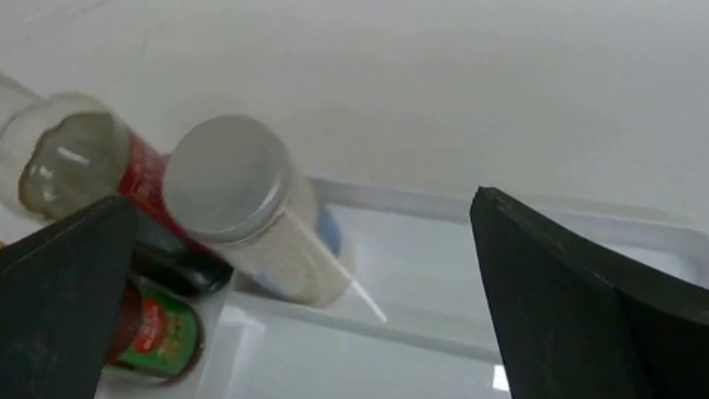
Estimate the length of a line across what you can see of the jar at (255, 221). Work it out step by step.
Actual size ≈ 5.1 cm
Endpoints: (221, 256), (302, 175)
Size in pixels = sqrt((302 - 221)^2 + (256 - 175)^2) = 115 px
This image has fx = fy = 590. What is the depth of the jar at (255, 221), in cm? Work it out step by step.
Distance = focal length * actual size / size in pixels = 590 * 5.1 / 115 = 26.2 cm
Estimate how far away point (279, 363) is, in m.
0.36
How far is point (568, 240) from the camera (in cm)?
10.5
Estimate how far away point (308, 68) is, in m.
0.47
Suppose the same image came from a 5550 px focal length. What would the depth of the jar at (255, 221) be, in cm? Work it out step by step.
Distance = focal length * actual size / size in pixels = 5550 * 5.1 / 115 = 246.1 cm
